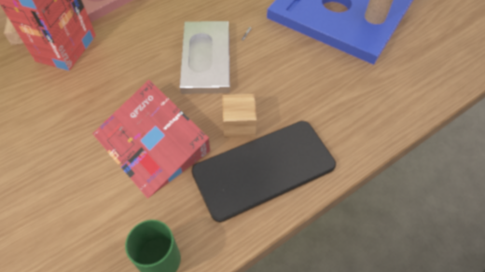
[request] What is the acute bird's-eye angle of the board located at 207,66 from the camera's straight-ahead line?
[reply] 2 deg.
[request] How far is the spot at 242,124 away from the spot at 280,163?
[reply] 5.9cm.
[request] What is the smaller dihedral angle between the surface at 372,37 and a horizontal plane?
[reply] 0 deg.
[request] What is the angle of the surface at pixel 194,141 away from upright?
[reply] 71 deg.
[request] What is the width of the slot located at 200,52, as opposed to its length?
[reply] 3.0cm.
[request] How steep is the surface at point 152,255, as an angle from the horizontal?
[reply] 0 deg.
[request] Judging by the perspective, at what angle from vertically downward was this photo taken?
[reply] 32 deg.
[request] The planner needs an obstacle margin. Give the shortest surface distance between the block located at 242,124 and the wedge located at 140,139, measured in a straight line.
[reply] 2.2cm.
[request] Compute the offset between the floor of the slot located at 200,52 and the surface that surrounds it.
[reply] 0.8cm.
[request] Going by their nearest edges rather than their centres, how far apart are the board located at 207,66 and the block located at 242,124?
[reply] 2.9cm.
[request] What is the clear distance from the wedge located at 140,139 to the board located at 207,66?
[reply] 2.5cm.
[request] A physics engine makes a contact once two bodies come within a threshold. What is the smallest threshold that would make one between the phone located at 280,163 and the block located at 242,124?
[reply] 0.6cm.
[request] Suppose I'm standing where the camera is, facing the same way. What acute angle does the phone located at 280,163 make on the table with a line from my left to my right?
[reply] 26 deg.
